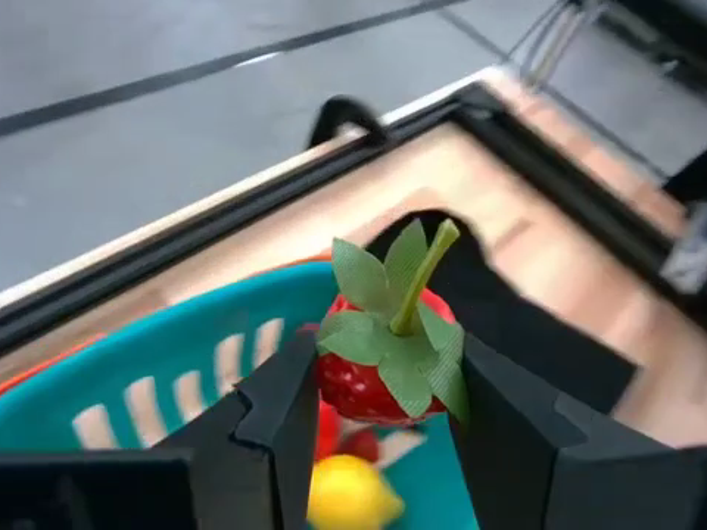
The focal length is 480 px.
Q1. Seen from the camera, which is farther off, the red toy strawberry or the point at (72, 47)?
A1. The point at (72, 47)

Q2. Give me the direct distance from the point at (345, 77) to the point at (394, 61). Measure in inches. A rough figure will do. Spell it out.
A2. Thirteen inches

